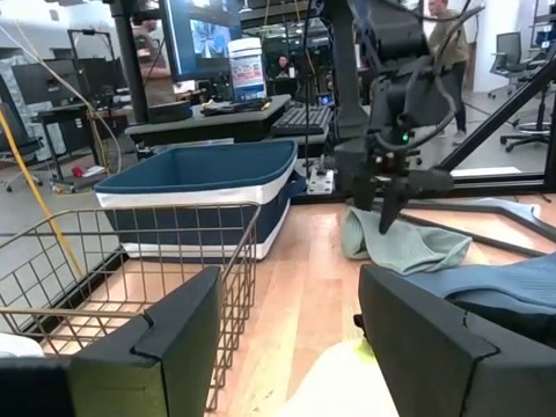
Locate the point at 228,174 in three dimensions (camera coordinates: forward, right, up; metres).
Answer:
(0.763, -0.102, 0.070)

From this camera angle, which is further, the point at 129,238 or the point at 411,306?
the point at 129,238

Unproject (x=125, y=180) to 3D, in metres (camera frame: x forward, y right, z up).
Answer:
(0.628, -0.262, 0.049)

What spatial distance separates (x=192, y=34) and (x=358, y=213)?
33.67 inches

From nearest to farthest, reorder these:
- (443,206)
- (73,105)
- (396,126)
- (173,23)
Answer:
(396,126)
(443,206)
(173,23)
(73,105)

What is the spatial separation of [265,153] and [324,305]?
1.231ft

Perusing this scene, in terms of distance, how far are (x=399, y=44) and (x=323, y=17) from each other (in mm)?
250

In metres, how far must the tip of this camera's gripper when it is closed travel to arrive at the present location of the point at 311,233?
0.531

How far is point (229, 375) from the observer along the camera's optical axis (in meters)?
0.352

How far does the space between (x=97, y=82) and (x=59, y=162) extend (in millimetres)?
1259

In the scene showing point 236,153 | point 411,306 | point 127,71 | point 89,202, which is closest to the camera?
point 411,306

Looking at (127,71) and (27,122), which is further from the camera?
(27,122)

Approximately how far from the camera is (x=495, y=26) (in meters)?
5.104

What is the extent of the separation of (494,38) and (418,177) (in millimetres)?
5837

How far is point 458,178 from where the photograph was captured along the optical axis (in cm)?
76.0

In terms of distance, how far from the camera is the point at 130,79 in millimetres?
1171

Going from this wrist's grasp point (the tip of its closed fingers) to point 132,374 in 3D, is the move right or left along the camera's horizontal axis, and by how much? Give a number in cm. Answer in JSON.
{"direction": "left", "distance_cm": 2.2}

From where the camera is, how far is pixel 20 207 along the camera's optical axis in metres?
3.908

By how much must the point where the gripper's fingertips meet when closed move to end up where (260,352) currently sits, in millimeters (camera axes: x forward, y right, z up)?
(268, -21, -126)

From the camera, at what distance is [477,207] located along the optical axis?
25.75 inches

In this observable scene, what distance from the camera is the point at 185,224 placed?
1.762 ft

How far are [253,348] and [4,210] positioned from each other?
15.052 feet

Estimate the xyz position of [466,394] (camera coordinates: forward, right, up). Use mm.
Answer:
(63, 31, -30)

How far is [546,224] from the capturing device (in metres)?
0.565

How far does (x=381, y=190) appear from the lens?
0.563m

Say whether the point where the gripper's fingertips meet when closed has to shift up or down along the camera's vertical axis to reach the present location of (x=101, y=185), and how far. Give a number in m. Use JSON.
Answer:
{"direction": "up", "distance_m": 0.055}

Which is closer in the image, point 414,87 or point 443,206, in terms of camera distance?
point 414,87
